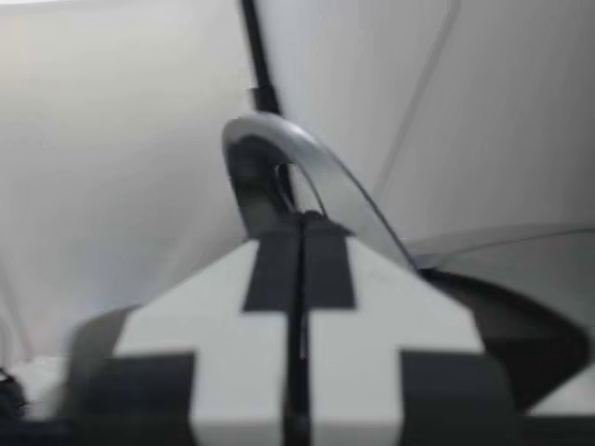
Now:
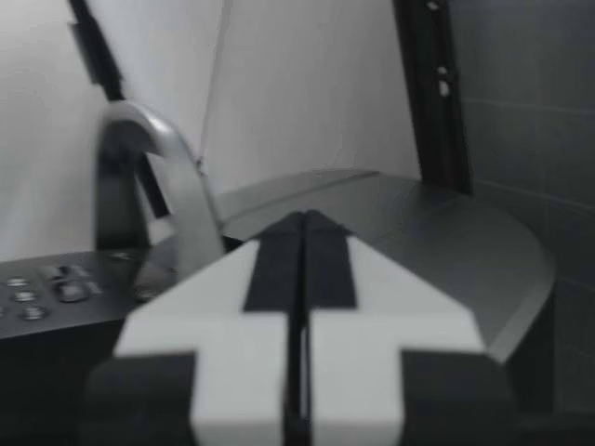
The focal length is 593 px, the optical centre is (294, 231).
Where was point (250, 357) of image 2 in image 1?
moved
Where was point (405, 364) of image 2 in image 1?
on the gripper
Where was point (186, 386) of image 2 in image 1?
on the gripper
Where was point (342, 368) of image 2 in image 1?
moved
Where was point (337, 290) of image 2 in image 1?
on the gripper
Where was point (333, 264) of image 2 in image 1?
on the gripper
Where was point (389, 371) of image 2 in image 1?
on the gripper
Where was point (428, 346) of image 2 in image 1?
on the gripper
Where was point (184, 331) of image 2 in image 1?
on the gripper
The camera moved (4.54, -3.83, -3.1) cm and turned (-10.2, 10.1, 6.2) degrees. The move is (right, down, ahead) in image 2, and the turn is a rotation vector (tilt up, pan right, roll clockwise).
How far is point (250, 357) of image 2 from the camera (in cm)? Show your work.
Same point in image 1: it moved, so can't triangulate
Estimated depth ≈ 6.5 cm
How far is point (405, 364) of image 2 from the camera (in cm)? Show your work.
Same point in image 1: it moves with the camera, so can't triangulate
Estimated depth ≈ 6.3 cm
